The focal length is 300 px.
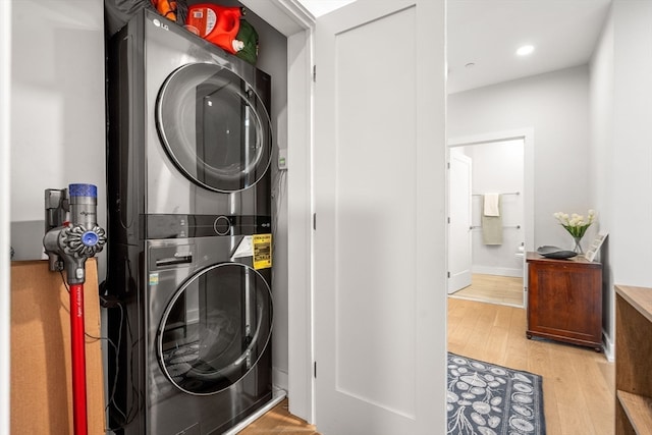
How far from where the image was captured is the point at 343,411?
1.44m

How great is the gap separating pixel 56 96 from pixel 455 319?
3490 mm

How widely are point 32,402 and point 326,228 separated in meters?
1.20

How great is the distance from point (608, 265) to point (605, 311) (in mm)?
439

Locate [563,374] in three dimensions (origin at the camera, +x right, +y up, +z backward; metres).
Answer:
(1.63, -1.07, -2.08)

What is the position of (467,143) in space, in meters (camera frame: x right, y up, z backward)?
(1.81, 0.95, -3.88)

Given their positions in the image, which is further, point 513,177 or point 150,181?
point 513,177

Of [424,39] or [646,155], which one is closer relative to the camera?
[424,39]

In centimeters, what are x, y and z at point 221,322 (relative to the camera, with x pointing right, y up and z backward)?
(-50, -50, -146)

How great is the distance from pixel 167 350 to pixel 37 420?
0.40m

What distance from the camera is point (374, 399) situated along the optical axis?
136cm

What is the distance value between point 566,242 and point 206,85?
391 cm

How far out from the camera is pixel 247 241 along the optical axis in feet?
5.14

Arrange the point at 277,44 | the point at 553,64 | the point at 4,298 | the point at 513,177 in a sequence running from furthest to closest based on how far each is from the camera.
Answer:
the point at 513,177 > the point at 553,64 > the point at 277,44 > the point at 4,298

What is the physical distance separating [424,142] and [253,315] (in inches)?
46.6

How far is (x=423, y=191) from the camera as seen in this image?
1.24 m

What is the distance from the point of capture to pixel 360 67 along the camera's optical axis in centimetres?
141

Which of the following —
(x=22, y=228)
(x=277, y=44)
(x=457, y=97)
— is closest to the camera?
(x=22, y=228)

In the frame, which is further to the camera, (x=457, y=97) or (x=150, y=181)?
(x=457, y=97)

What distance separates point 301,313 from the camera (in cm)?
160

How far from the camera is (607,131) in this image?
2.40 metres

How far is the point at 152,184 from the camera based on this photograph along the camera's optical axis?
1.21 m

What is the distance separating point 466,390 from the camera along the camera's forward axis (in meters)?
1.85
